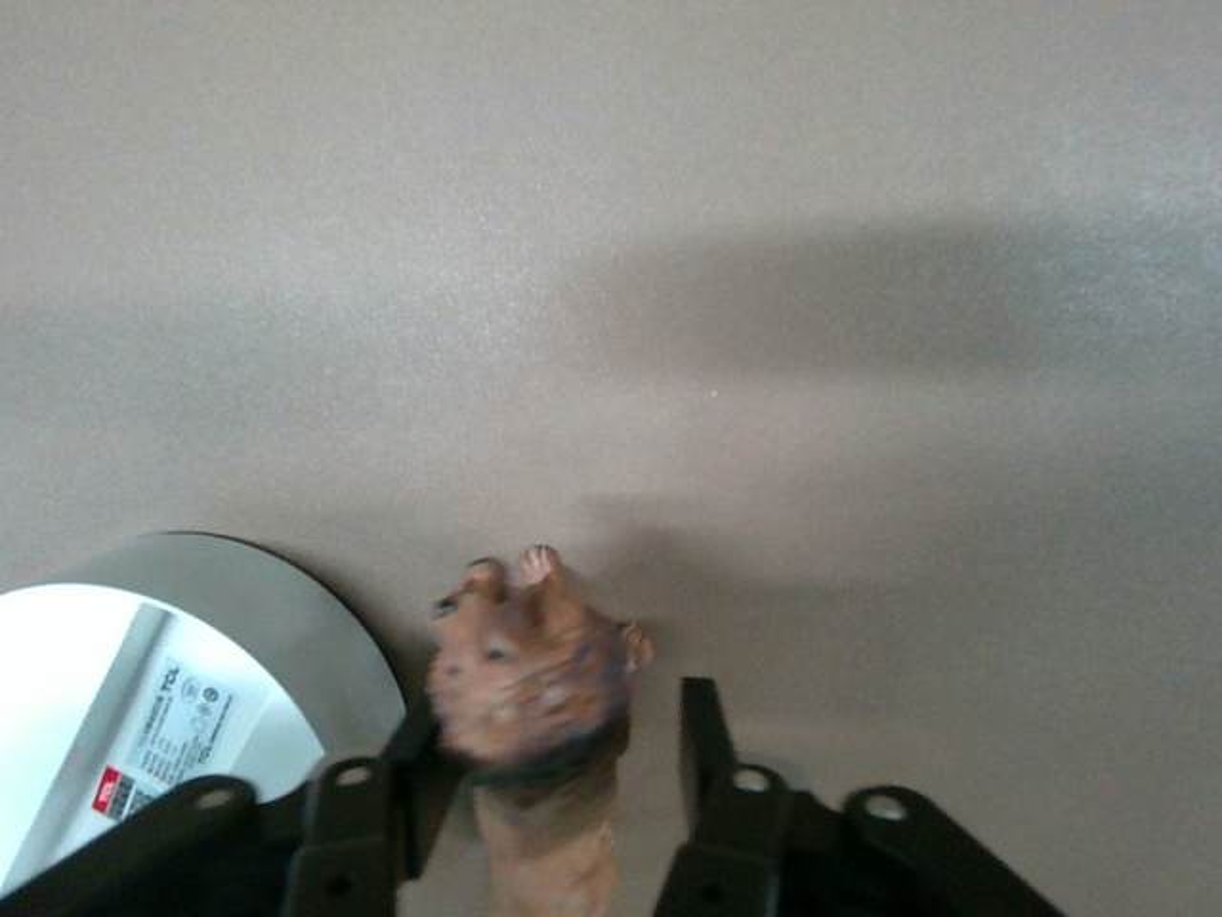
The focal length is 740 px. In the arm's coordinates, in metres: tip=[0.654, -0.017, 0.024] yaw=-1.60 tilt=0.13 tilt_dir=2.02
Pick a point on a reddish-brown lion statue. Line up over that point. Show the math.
Reddish-brown lion statue: at (526, 679)
Going straight down, the gripper lands at: (570, 746)
Offset right in the image ≈ 0.001 m
Offset up in the image ≈ 0.035 m
Image right, in the arm's axes = (cos(yaw), sin(yaw)) = (cos(-1.60), sin(-1.60)) = (-0.029, -1.000)
Image up, in the arm's axes = (-sin(yaw), cos(yaw)) = (1.000, -0.029)
Move = offset right × image right + offset up × image up = 0.001 × (-0.029, -1.000) + 0.035 × (1.000, -0.029) = (0.035, -0.002) m
New position = tip + move = (0.654, -0.017) + (0.035, -0.002) = (0.689, -0.019) m
Distance to move = √(0.035² + (-0.002)²) = 0.035 m
Lined up already (within 0.02 m)? 0.035 ≥ 0.02, so no
